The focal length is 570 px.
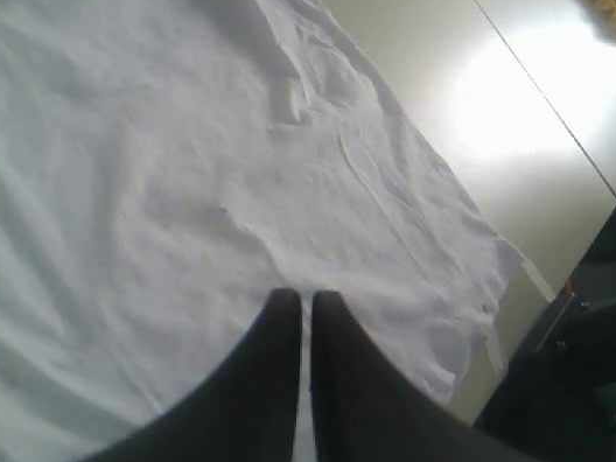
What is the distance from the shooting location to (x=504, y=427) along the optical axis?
0.43 m

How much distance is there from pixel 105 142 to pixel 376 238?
8.19 inches

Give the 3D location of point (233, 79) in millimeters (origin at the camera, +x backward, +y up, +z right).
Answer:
(-431, 114, -56)

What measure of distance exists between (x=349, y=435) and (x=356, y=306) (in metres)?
0.34

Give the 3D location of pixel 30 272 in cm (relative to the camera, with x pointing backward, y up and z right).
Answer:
(-28.6, -2.0, -13.5)

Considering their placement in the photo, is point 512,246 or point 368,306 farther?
point 512,246

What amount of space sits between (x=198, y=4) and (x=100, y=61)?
0.372 feet

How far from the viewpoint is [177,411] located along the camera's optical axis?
0.07m

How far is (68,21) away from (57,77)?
4.6 centimetres

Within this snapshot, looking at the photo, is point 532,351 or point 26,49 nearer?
point 26,49

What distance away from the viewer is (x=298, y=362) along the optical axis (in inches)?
3.36

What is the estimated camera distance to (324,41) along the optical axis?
520 mm

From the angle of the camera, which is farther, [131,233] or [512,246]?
[512,246]

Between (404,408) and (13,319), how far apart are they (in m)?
0.25

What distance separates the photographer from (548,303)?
0.55m

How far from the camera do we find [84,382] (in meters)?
0.28

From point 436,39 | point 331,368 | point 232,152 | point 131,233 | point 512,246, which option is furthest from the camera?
point 436,39

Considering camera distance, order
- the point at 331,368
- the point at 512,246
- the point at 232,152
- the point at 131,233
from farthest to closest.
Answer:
1. the point at 512,246
2. the point at 232,152
3. the point at 131,233
4. the point at 331,368

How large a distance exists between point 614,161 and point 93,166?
29.23 inches

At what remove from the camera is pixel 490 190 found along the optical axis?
1.913ft

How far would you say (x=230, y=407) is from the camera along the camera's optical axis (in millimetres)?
72

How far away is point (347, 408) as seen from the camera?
0.07 m

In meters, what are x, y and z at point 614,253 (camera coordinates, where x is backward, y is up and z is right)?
(-1.247, -0.049, 0.664)
